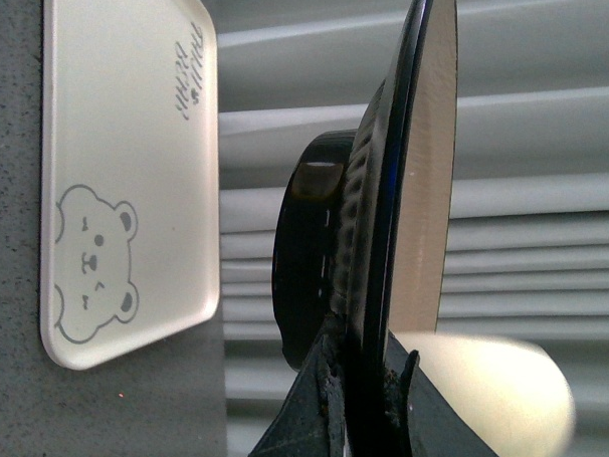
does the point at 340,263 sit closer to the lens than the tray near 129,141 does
yes

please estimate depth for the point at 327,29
53.4 cm

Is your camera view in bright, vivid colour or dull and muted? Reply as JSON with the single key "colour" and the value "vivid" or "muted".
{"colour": "muted"}

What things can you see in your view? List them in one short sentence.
I can see a cream tray with a bear drawing, a black round object with a thin dark-edged disc, a pale rounded object, black gripper fingers, a dark speckled surface and a grey ridged backdrop.

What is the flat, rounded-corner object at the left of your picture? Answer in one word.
Tray

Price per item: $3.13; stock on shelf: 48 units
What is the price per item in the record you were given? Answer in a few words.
$3.13 per item

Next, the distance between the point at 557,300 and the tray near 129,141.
50.4 cm

